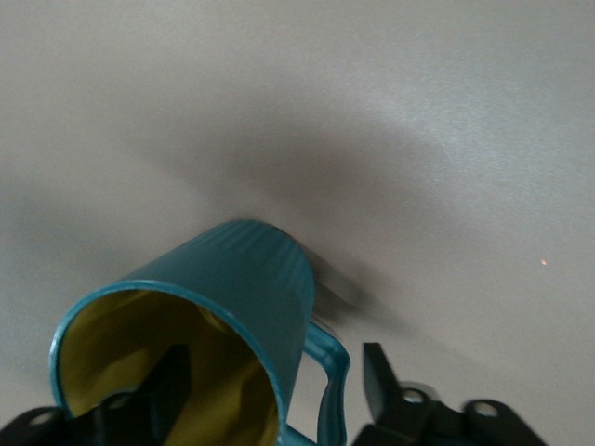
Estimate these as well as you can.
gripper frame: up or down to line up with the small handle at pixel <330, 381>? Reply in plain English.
In gripper coordinates, pointing straight at the small handle at pixel <330, 381> requires the gripper to move down.

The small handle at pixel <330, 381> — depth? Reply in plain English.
The distance from the camera to the small handle at pixel <330, 381> comes out to 197 mm.

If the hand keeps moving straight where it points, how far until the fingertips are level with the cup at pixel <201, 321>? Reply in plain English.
Projected onto the approach axis, the distance from the fingertips to the cup at pixel <201, 321> comes to 33 mm.

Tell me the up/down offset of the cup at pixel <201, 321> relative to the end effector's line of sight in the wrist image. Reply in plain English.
The vertical component of the cup at pixel <201, 321>'s offset from the gripper axis, in the wrist image, is 3 mm up.

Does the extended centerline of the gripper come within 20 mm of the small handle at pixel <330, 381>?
no

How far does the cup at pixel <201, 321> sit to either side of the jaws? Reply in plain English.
Laterally, the cup at pixel <201, 321> lies away from the gripper tips by 43 mm to the left.

